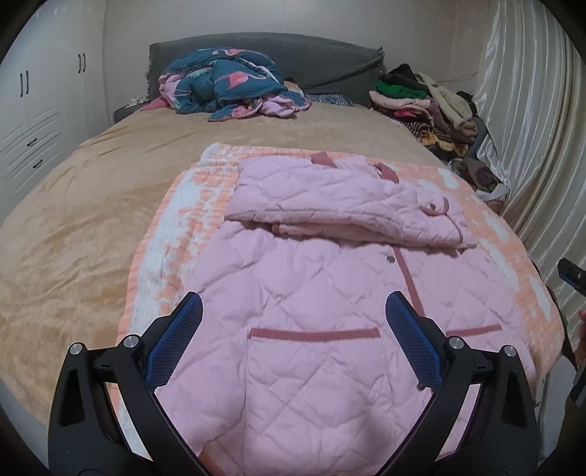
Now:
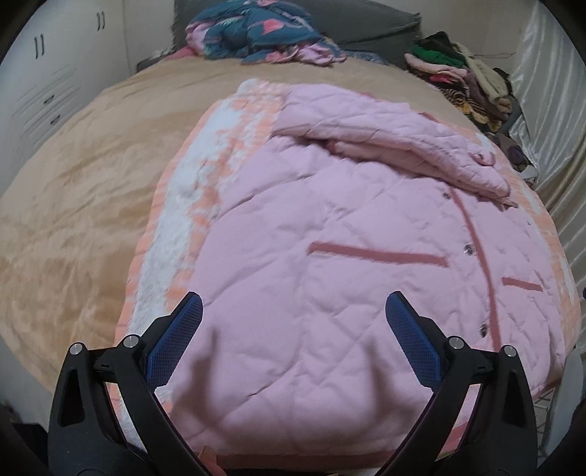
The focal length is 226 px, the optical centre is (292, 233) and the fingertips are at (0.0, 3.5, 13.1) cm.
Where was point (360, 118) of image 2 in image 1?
[302, 197]
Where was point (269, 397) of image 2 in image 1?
[224, 443]
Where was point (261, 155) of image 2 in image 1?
[214, 243]
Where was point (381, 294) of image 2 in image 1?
[306, 370]
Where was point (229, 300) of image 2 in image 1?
[188, 376]
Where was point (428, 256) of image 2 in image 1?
[357, 330]
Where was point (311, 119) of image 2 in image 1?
[256, 204]
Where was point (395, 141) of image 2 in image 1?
[334, 218]
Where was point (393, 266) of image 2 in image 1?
[321, 344]
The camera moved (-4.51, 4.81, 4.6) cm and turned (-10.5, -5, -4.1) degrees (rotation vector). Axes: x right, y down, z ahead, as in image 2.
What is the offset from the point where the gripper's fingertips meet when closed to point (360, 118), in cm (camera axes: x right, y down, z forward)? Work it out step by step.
Match in image 1: (302, 197)
Lens distortion: too large to triangulate
Depth: about 28.1 cm
Right of the camera: about 9.6 cm
Down from the camera: about -16.4 cm
From the fingertips = (right, down, depth) - fingertips = (9.6, -16.4, 28.1) - (0.0, 3.5, 13.1) = (9.6, -19.9, 15.0) cm
Would closing now pinch that exact spot? no
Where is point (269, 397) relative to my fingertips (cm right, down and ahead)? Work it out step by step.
Match in image 1: (224, 443)
Lens distortion: too large to triangulate
Depth: about 11.4 cm
Right of the camera: about -1.4 cm
Down from the camera: about 10.3 cm
From the fingertips = (right, down, depth) - fingertips = (-1.4, 10.3, 11.4) - (0.0, 3.5, 13.1) = (-1.4, 6.8, -1.7) cm
Would closing now pinch that exact spot? no
